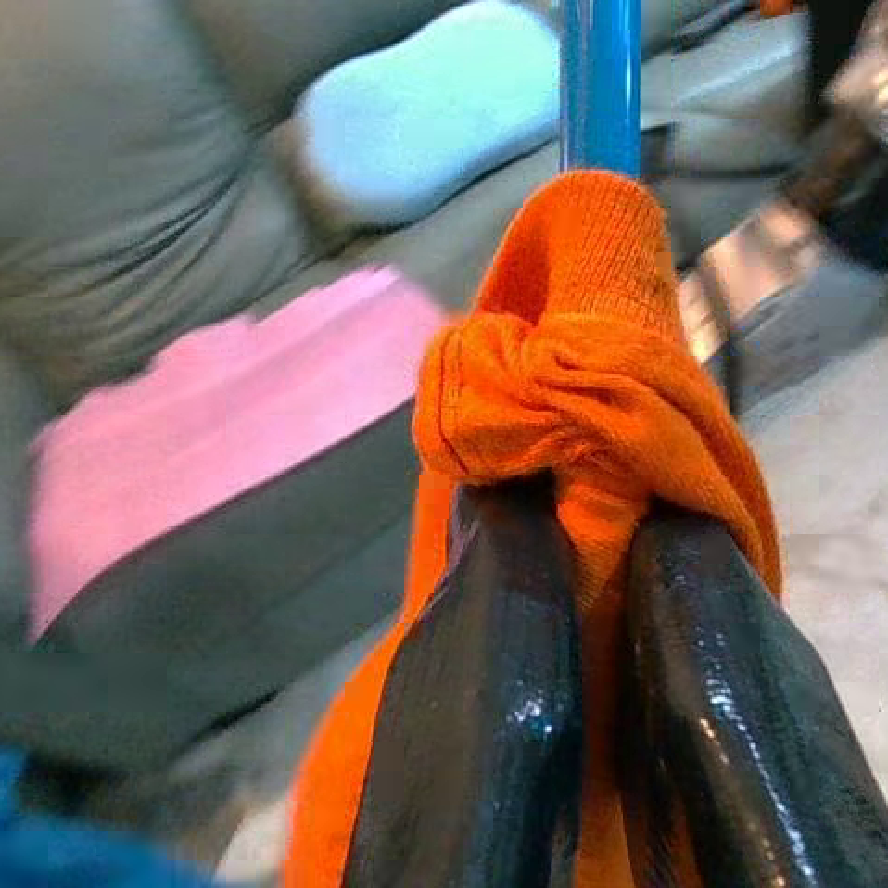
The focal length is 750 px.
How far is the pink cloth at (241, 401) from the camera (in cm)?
88.1
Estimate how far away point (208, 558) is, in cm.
85.1
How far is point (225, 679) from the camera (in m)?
0.97
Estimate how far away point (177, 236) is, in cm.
111.7
